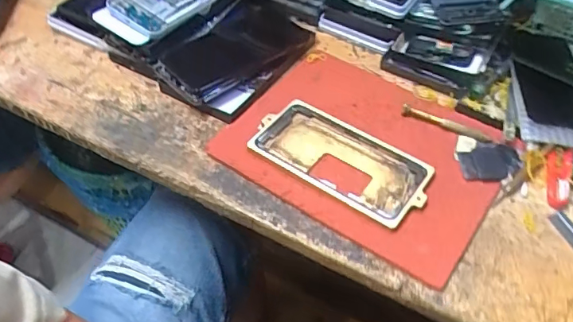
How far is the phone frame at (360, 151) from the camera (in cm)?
47.8
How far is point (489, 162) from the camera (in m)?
0.484
